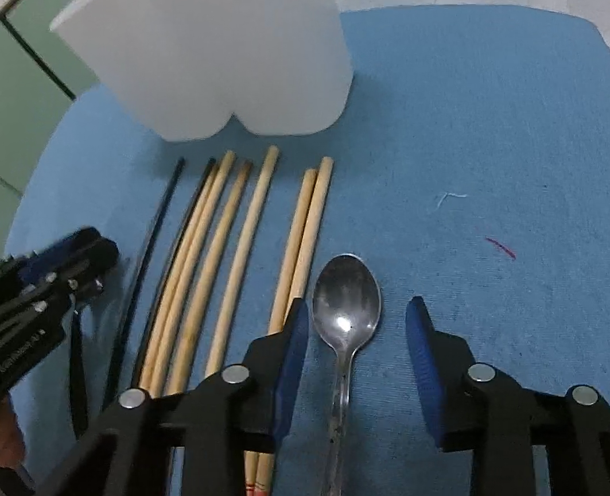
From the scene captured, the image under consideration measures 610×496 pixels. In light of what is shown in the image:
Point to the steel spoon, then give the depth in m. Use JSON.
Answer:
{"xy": [346, 302], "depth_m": 0.138}

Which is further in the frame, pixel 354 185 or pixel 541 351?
pixel 354 185

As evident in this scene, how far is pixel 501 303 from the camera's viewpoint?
120 mm

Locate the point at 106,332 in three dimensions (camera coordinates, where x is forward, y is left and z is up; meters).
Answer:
(0.190, 0.125, -0.054)

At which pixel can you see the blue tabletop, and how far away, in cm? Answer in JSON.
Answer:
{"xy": [529, 170], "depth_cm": 13.4}

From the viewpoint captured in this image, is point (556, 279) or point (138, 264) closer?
point (556, 279)

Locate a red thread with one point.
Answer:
[501,247]

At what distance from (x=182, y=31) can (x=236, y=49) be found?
0.084 feet

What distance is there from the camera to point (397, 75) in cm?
18.3

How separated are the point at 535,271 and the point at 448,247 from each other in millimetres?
38

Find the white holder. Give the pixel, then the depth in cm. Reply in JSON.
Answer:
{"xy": [219, 44], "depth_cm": 12.6}

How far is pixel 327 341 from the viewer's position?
5.33 inches

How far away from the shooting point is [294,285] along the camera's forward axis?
6.02 inches

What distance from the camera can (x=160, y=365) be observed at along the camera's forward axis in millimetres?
162

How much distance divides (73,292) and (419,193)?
20.1cm

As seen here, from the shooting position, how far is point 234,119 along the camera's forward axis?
214 mm

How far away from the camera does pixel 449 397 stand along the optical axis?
0.228ft

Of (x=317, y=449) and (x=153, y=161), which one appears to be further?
(x=153, y=161)

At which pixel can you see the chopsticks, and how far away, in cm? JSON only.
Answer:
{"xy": [242, 239], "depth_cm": 17.1}

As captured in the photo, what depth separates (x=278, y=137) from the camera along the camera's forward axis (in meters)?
0.194

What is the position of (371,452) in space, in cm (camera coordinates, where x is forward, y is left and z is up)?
(11.8, -2.3, -7.9)

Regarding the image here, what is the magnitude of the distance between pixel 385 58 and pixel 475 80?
5.9 centimetres
